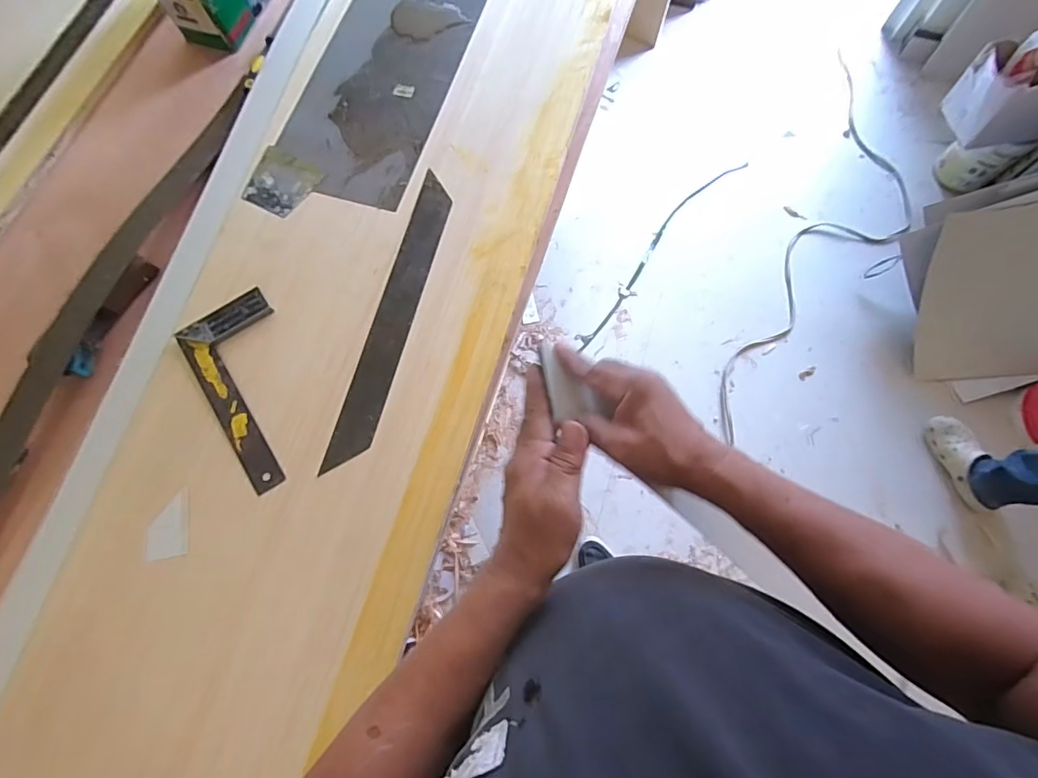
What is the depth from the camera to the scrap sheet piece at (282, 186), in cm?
73.7
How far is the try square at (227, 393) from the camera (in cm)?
64.1
